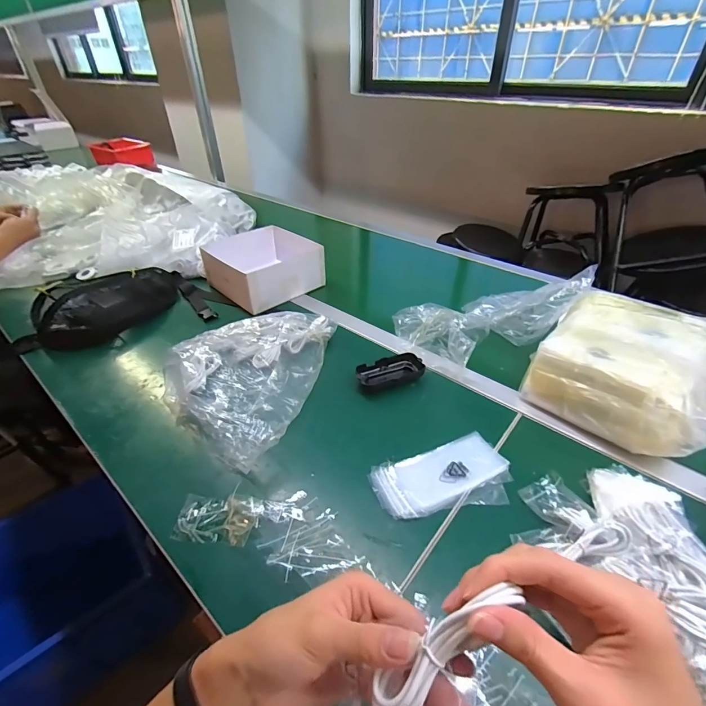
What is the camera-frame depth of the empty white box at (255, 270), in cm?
84.9
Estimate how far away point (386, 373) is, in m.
0.604
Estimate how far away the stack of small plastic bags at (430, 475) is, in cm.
46.9
